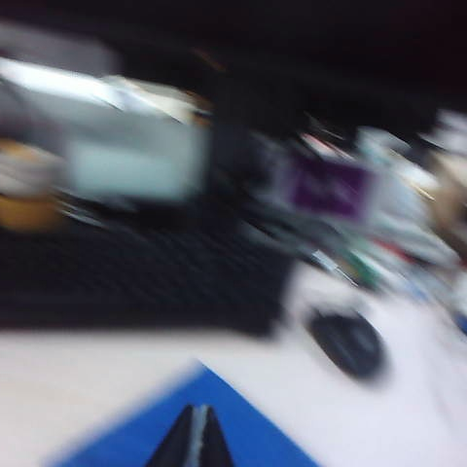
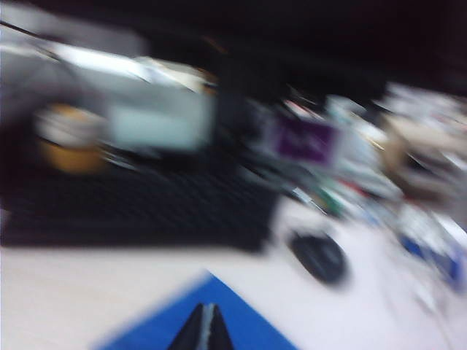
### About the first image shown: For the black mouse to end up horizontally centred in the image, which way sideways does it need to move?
left

